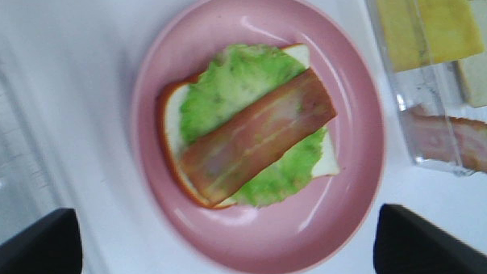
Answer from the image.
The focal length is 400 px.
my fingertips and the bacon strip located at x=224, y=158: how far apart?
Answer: 0.148 m.
